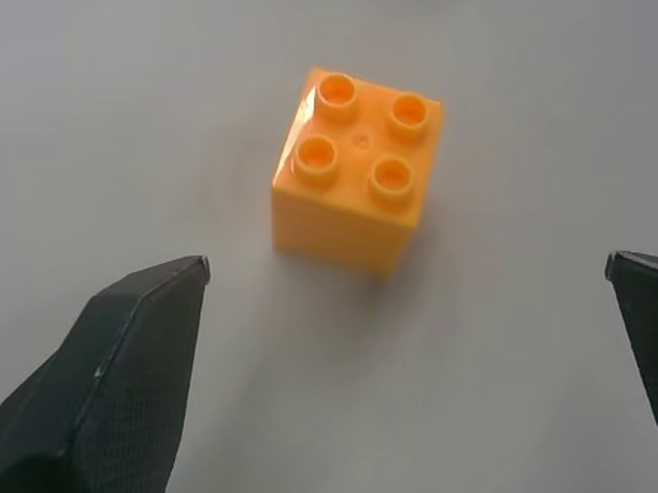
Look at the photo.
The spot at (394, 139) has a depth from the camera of 0.117 m.
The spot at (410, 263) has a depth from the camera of 0.138 m.
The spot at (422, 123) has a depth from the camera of 0.115 m.
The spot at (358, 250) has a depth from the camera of 0.126 m.
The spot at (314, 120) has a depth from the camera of 0.118 m.
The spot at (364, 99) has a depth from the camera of 0.119 m.
